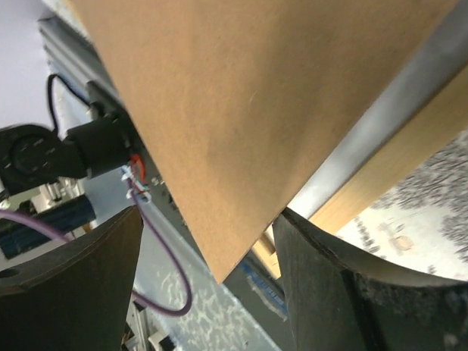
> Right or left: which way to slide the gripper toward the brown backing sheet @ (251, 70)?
Going by the photo, right.
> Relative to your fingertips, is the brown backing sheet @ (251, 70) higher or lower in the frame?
In the frame, the brown backing sheet @ (251, 70) appears higher than the fingertips.
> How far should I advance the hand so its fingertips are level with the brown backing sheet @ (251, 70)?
The brown backing sheet @ (251, 70) is 47 mm ahead.
